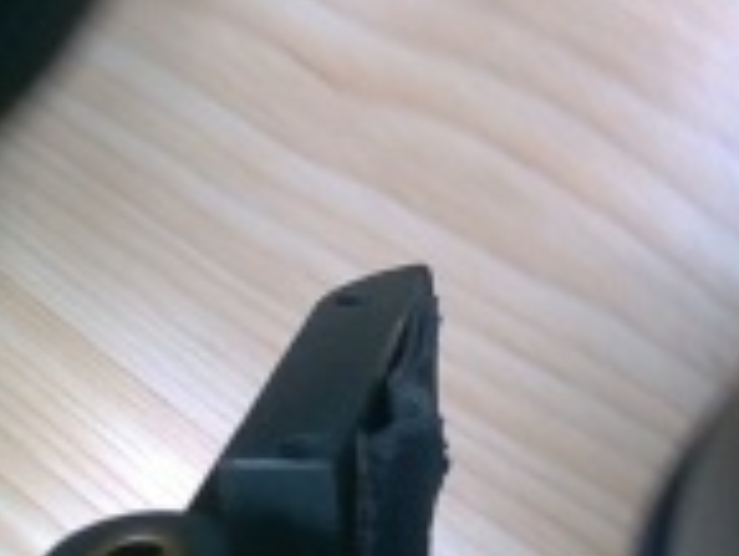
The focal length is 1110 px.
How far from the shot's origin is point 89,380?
0.227m

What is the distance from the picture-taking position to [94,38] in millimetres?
242

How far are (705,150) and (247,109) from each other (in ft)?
0.302

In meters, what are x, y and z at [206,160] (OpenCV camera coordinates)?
(-0.031, -0.023, 0.231)

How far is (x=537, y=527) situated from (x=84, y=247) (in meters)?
0.105

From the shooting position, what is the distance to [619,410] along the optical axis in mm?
201

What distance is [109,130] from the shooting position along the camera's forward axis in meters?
0.237

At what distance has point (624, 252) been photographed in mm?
207

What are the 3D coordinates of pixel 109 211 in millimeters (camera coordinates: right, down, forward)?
(-50, -13, 233)

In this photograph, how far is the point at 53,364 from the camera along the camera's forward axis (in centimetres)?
22.9

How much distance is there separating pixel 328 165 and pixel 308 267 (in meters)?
0.021

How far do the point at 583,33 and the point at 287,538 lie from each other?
0.165 m

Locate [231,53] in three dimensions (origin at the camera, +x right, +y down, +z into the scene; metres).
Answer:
(-0.027, -0.046, 0.234)

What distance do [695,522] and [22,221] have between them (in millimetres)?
144

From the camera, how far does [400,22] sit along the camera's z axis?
227mm

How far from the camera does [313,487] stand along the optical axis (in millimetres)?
73

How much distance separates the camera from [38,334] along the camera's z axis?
0.231 m

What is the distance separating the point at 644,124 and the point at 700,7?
27mm

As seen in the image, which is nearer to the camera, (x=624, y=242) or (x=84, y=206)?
(x=624, y=242)
